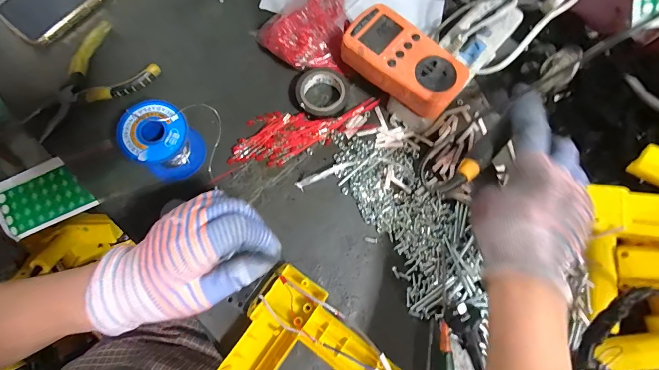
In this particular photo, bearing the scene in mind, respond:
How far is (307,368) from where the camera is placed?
0.320 meters

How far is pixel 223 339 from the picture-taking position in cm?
31.6

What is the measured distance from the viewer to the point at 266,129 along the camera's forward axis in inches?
14.69

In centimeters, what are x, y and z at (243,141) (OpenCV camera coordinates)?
(-9.6, -4.9, 36.9)

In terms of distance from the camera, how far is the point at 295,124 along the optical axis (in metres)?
0.377

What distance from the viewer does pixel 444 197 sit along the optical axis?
36.6cm

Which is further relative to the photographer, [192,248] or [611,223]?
[611,223]

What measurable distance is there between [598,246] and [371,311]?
24.2cm

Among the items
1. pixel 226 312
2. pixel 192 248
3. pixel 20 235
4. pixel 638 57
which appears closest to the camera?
pixel 192 248

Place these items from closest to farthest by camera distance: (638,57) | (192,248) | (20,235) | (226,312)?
(192,248), (226,312), (20,235), (638,57)

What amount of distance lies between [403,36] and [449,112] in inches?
4.29

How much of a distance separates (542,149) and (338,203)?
0.632ft

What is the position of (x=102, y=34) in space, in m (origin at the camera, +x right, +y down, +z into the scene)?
(-0.270, -0.179, 0.392)

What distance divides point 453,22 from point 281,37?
215 millimetres

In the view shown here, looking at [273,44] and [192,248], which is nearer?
[192,248]

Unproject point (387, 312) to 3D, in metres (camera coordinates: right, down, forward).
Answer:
(0.059, 0.129, 0.335)

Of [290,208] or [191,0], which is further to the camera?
[191,0]

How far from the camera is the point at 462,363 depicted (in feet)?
1.084

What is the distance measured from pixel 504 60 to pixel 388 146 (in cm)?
14.4

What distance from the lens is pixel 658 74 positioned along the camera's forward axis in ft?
1.254

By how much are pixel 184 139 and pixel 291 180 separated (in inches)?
4.49

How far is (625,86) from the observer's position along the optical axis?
381mm

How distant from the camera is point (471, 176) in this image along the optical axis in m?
0.271
